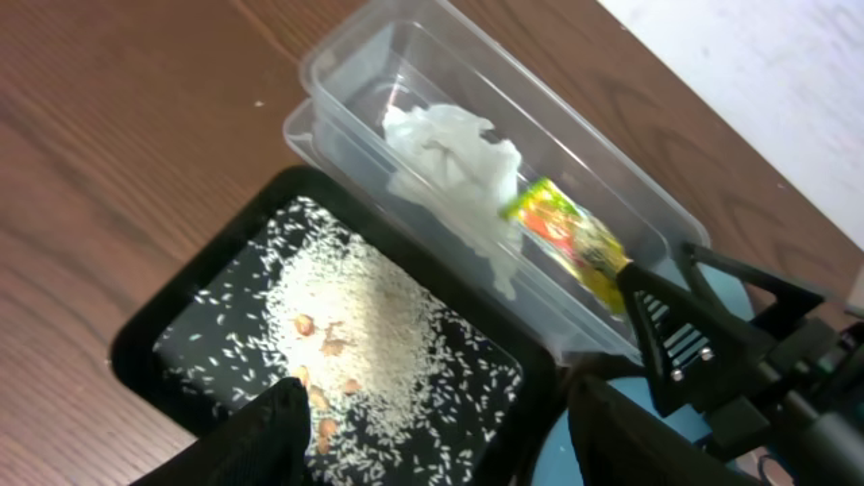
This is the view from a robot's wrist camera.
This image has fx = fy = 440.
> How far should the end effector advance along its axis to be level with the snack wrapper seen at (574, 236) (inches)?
11.4
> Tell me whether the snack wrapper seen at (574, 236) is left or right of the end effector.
right
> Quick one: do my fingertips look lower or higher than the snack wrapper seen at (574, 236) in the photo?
lower
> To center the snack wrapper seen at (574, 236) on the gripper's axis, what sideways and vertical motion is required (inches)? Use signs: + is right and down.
[5.0, 3.8]
